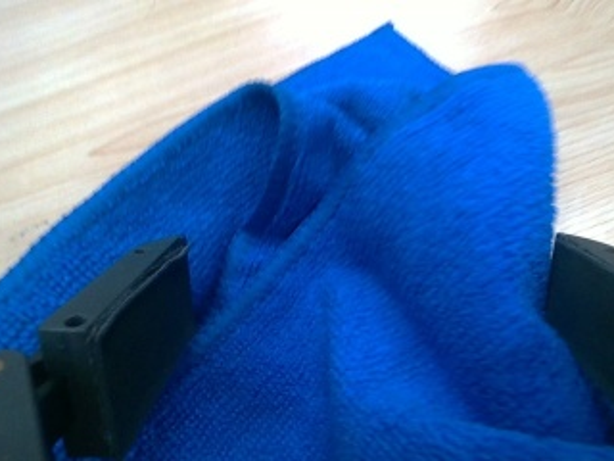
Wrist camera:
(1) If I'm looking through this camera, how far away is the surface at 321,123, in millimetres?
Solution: 119 millimetres.
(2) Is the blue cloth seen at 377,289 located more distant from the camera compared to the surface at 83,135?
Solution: Nope.
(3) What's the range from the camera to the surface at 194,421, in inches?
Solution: 3.8 inches.
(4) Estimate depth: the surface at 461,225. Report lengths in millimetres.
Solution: 91 millimetres.
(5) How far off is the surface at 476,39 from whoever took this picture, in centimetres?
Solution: 18.5 centimetres.
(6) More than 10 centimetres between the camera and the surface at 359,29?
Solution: Yep.
